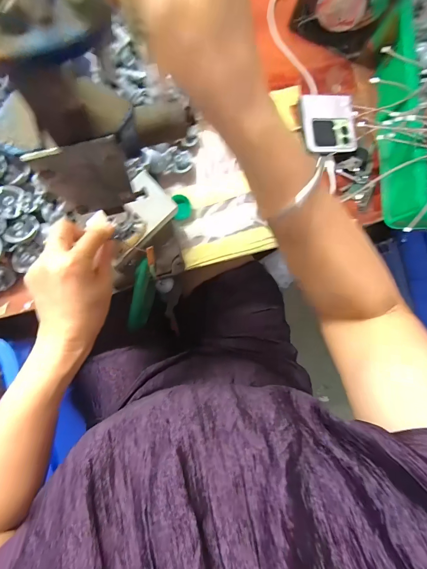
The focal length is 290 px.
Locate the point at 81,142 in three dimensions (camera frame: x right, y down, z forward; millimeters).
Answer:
(-76, -82, 169)

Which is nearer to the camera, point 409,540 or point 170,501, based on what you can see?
point 409,540

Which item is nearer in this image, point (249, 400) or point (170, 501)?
point (170, 501)

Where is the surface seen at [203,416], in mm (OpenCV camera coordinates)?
(-8, 108, 238)

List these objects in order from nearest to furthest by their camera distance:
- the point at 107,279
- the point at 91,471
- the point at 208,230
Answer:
the point at 91,471
the point at 107,279
the point at 208,230

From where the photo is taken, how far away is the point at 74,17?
10.9 cm

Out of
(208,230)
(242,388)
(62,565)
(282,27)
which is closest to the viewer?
(62,565)

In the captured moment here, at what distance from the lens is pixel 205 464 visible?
8.26 inches

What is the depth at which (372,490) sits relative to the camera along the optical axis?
186mm

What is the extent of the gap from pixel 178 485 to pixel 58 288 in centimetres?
18.6

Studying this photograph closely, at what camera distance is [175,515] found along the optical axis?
0.179 m

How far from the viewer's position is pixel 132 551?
0.182m

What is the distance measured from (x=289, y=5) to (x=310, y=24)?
0.165 feet

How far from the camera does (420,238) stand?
2.698 ft

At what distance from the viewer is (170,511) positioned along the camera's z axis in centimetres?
18.2

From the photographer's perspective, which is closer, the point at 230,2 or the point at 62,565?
the point at 230,2

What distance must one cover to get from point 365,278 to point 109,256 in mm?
249

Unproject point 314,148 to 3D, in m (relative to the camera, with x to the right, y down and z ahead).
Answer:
(0.148, -0.198, 0.428)

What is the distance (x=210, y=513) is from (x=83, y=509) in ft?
0.287

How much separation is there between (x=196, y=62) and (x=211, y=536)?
0.267 metres

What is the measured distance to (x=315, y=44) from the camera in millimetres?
474

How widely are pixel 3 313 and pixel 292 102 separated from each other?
512 millimetres

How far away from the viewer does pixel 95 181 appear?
0.689 ft
